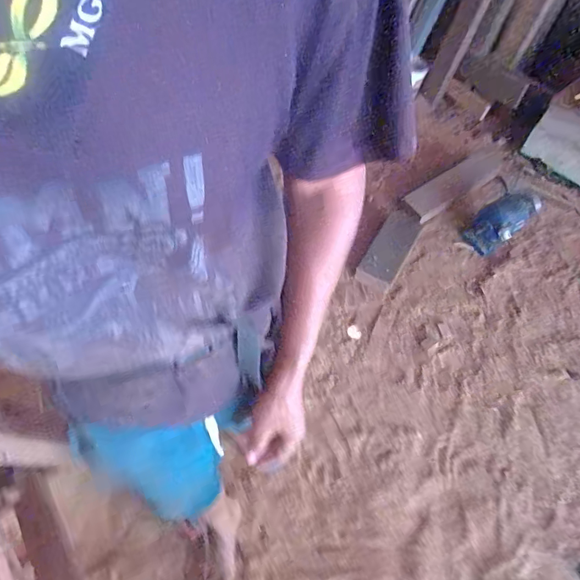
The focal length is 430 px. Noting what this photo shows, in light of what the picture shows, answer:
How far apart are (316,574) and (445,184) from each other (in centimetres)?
132.7

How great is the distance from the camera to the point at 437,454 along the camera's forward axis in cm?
117.5

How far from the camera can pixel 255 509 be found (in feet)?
3.62

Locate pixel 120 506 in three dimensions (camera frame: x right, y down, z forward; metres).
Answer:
(-0.406, 0.523, 1.041)

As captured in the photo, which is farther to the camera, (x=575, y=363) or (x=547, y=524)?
(x=575, y=363)

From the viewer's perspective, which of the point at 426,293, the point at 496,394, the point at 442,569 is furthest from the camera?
the point at 426,293

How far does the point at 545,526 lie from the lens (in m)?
1.07

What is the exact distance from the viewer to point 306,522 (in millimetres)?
1094

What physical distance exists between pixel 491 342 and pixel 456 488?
464 millimetres

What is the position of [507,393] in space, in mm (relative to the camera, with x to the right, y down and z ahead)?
(642, 308, 1253)

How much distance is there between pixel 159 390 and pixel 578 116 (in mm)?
1777

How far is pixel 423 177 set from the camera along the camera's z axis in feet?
5.33

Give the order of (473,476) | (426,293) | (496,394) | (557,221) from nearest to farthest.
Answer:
(473,476), (496,394), (426,293), (557,221)

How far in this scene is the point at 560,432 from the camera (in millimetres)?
1156

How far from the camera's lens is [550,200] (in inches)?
70.14

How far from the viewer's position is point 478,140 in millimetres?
1719

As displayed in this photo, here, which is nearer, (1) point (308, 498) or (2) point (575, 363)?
(1) point (308, 498)

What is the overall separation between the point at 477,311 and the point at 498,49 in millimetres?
1041

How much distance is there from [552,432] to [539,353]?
250 mm

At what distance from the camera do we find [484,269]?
1.47m

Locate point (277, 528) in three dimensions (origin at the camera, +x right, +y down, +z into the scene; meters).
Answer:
(-0.030, 0.603, 1.083)

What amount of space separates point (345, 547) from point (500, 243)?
105.0 centimetres

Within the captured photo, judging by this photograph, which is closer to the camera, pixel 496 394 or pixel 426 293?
pixel 496 394
